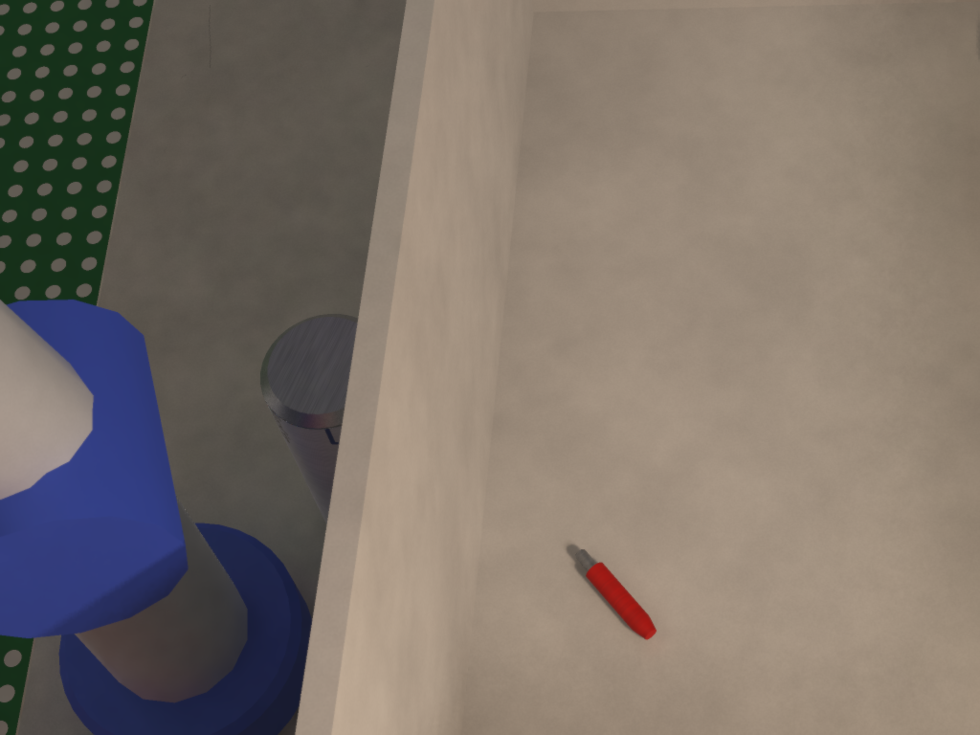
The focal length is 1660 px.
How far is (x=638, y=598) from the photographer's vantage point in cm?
73.0

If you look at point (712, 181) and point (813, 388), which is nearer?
point (813, 388)

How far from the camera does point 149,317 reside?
0.847 m

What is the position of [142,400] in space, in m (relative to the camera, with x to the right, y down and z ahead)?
(-0.122, 0.012, 0.581)

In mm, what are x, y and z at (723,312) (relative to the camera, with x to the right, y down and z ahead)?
(113, -27, 800)

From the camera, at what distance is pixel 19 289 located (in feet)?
6.726

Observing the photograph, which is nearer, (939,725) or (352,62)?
(939,725)

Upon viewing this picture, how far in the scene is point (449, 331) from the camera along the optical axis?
0.671 meters

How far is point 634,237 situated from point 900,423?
6.42 inches

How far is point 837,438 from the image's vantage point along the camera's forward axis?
2.486ft

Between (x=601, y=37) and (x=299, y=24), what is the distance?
0.568 feet

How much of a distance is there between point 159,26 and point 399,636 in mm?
495

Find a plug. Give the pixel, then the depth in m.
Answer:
[616,595], 0.722 m

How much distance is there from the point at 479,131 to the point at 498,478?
0.159 meters

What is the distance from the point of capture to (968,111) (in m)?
0.842

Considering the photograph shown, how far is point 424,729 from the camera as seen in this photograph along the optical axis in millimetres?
628

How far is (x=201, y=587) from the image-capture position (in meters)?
0.653
